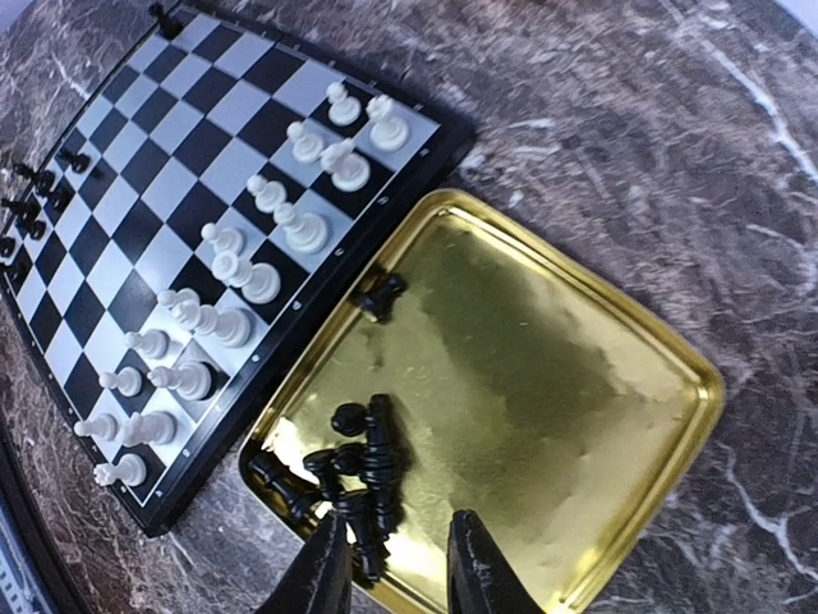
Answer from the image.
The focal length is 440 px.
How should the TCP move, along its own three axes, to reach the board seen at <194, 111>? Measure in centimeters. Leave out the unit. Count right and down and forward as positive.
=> [-12.7, -9.6, 20.2]
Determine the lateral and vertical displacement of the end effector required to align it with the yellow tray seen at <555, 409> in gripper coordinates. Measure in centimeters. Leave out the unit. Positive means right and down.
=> [7.0, 3.4]
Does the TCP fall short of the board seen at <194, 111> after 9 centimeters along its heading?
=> Yes
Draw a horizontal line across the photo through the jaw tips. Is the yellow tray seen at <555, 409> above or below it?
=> Above
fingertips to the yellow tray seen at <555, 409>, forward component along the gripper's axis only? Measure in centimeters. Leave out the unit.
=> 8.6
